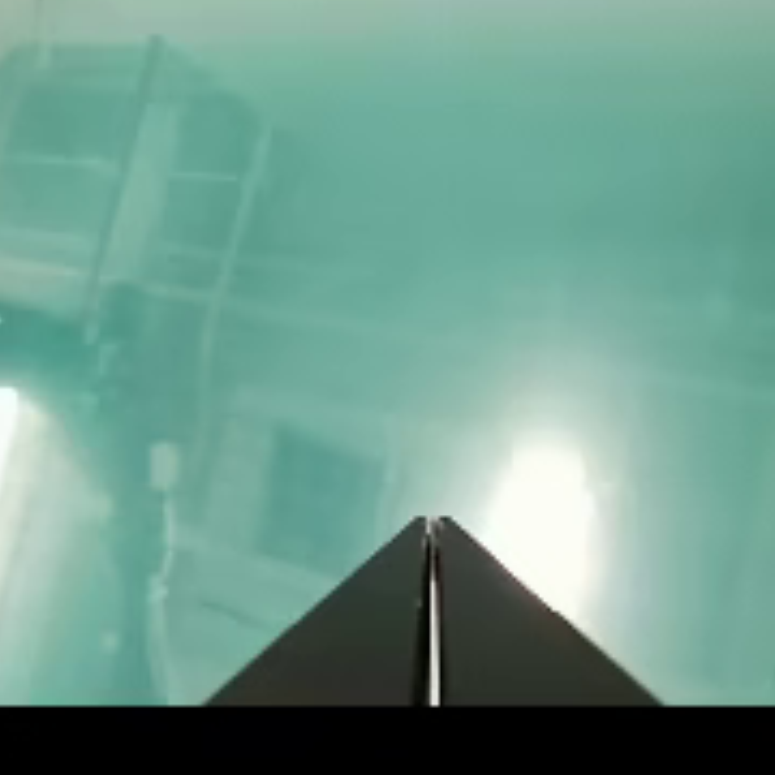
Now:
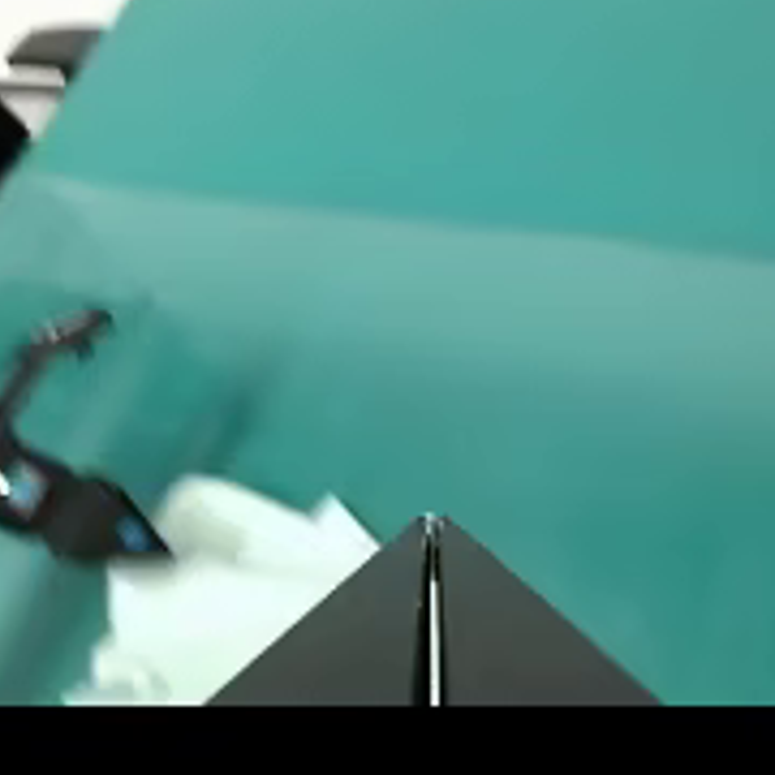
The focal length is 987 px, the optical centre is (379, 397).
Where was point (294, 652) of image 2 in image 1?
on the gripper
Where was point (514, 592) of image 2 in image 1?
on the gripper
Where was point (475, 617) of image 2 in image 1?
on the gripper
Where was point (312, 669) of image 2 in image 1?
on the gripper
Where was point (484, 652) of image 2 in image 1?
on the gripper
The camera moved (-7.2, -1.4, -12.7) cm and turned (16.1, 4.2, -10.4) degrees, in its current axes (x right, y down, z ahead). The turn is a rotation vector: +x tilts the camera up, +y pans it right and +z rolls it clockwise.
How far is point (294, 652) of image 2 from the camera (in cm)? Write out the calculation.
In image 1: it moves with the camera, so can't triangulate
Depth ~ 11.6 cm
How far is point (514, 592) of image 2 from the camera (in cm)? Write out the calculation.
In image 1: it moves with the camera, so can't triangulate
Depth ~ 13.3 cm
